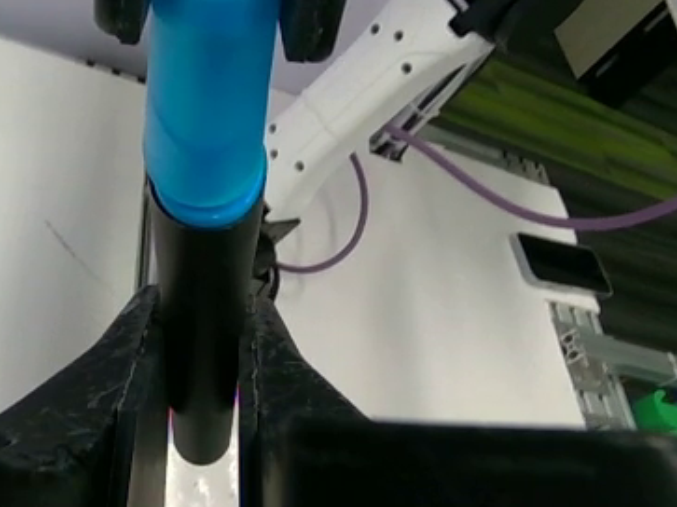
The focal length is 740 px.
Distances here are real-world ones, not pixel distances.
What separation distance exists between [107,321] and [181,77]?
544 mm

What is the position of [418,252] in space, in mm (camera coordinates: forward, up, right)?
(861, 2, 89)

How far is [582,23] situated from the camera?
339.9 cm

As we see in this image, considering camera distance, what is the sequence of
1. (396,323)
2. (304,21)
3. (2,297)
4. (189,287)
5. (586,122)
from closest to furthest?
(304,21)
(189,287)
(2,297)
(396,323)
(586,122)

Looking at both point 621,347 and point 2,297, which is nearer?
point 2,297

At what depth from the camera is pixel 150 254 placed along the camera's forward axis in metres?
0.655

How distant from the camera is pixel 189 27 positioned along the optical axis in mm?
79

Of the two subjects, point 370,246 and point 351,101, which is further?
point 370,246

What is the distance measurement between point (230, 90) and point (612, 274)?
2809 mm

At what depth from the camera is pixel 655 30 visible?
3185mm

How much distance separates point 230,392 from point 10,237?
20.33 inches

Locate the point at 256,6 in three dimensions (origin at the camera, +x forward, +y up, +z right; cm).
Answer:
(7.9, 2.7, -0.9)

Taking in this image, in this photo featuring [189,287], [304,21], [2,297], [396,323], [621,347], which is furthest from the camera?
[621,347]

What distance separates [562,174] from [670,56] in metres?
0.823

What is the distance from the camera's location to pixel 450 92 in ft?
2.793

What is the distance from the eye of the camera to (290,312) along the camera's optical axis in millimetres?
710

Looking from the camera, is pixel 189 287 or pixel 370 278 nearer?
pixel 189 287

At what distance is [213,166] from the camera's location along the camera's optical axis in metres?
0.095

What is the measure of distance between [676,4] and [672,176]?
9.494 ft

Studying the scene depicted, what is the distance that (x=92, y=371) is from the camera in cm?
9.5

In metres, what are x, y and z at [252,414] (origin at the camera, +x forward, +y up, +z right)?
(0.085, -0.019, -0.010)

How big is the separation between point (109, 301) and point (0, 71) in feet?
0.880

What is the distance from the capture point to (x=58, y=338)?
0.563 metres
